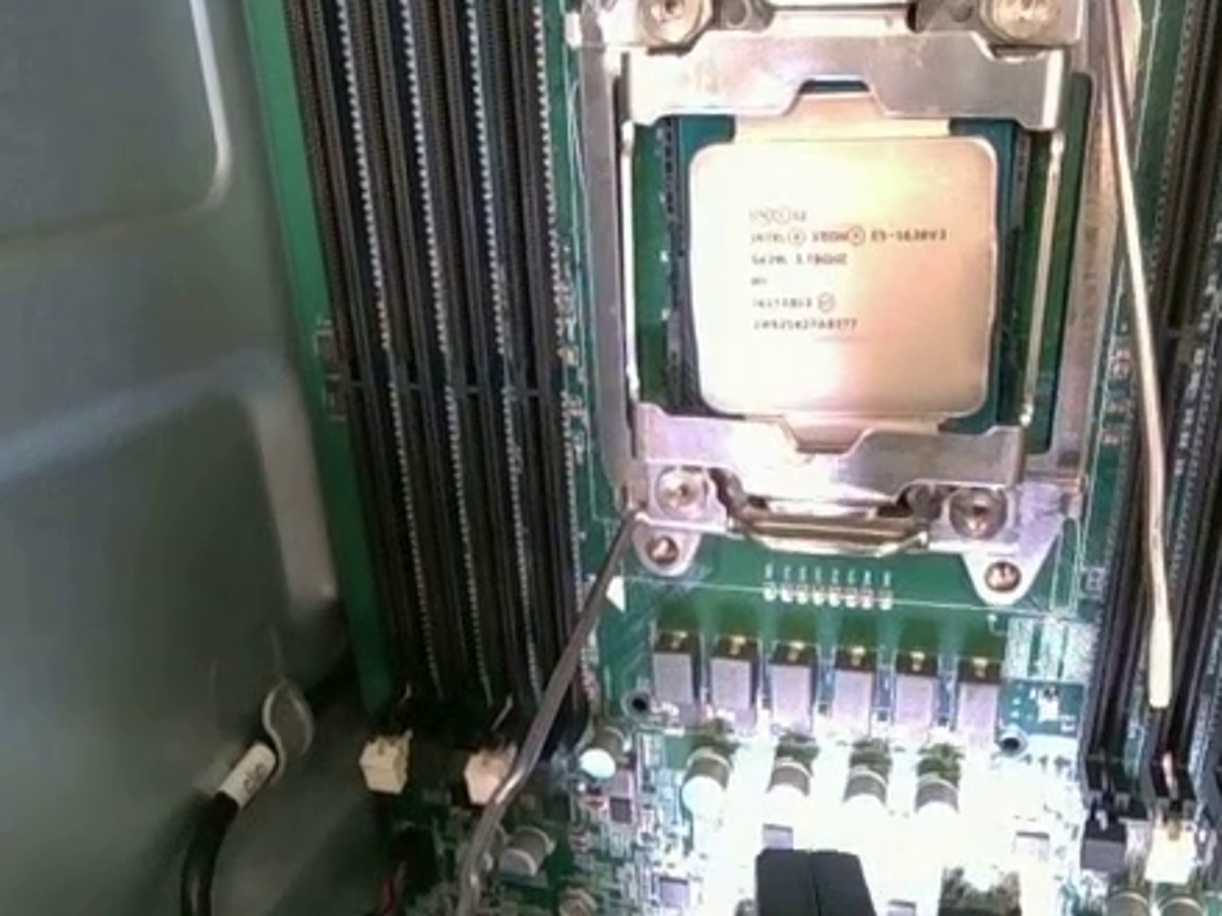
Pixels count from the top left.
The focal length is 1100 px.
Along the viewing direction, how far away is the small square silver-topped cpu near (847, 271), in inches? About 6.1 inches.
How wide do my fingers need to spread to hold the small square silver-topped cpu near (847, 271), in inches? About 1.7 inches.
